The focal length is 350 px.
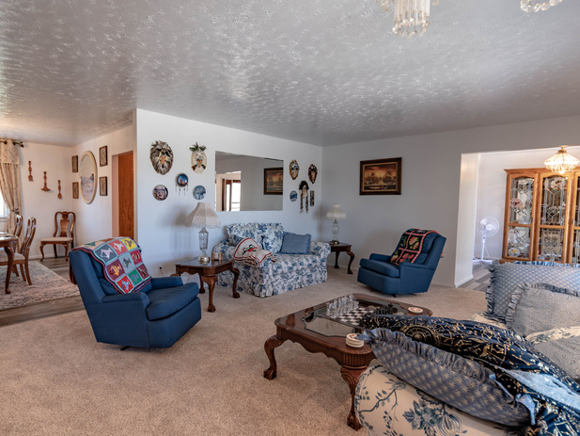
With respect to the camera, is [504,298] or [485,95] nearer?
[504,298]

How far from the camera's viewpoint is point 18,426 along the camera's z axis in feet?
6.16

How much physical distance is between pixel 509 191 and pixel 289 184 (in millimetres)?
4705

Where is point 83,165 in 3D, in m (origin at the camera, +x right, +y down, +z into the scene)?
(-4.21, -1.06, 6.82)

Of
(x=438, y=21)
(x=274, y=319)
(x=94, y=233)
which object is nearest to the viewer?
(x=438, y=21)

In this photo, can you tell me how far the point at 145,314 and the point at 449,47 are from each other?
311 centimetres

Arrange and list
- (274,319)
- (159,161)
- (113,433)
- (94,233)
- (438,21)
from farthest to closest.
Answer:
(94,233) → (159,161) → (274,319) → (438,21) → (113,433)

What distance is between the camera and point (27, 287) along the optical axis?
4.66 meters

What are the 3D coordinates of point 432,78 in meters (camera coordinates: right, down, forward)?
(1.30, -1.28, 3.37)

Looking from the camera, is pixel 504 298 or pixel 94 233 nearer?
pixel 504 298

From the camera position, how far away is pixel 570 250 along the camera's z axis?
23.2 feet

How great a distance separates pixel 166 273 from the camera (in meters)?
4.86

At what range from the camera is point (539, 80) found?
3428 millimetres

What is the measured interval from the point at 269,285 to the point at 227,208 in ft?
5.32

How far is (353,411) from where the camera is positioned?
6.75 ft

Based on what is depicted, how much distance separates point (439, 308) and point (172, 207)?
12.3 feet

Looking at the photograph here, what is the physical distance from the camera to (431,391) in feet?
3.99

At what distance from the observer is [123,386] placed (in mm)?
2334

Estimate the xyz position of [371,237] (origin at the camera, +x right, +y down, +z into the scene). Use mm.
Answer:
(1489, 378, 6693)

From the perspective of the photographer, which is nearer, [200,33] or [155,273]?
[200,33]

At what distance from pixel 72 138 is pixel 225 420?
6357mm

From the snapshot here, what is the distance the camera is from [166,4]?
2064 mm

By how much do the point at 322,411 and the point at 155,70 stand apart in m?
3.00
